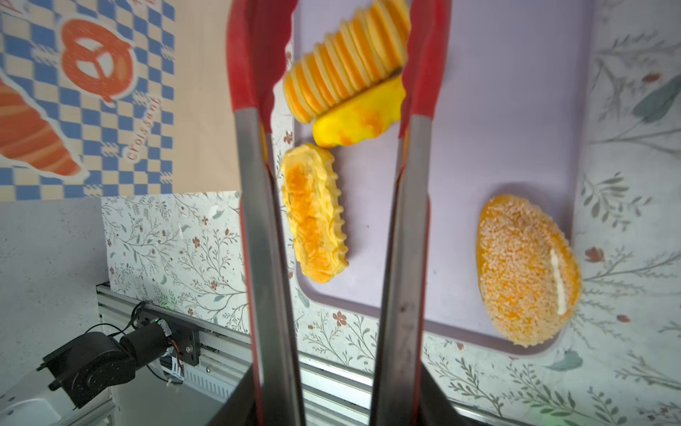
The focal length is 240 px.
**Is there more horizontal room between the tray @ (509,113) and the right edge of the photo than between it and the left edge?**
no

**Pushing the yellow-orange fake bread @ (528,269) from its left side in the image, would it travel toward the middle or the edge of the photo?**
the edge

